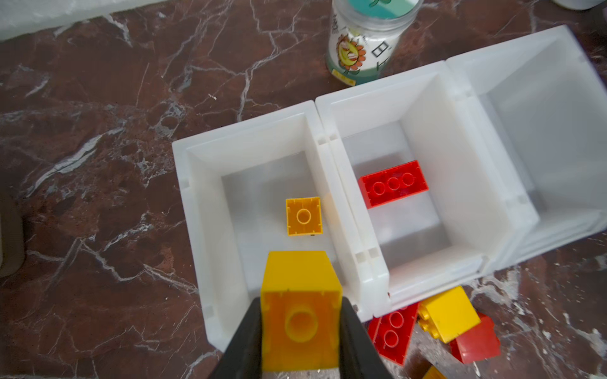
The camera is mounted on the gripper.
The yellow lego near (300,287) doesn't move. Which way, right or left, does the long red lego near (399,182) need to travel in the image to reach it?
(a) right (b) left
b

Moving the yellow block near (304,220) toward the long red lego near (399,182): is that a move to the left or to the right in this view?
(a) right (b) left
a

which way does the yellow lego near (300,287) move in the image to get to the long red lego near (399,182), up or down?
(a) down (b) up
b

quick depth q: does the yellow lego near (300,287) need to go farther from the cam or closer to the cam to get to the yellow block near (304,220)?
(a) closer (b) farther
b

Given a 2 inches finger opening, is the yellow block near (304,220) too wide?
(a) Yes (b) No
b

